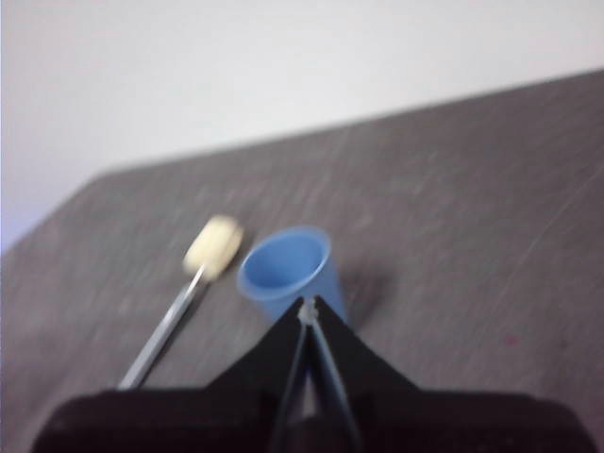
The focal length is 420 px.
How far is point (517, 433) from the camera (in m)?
0.05
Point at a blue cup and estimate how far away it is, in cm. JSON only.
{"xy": [290, 266], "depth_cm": 40.9}
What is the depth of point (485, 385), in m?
0.33
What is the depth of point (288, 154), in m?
0.78
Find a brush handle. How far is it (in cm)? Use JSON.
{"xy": [143, 362], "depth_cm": 46.6}
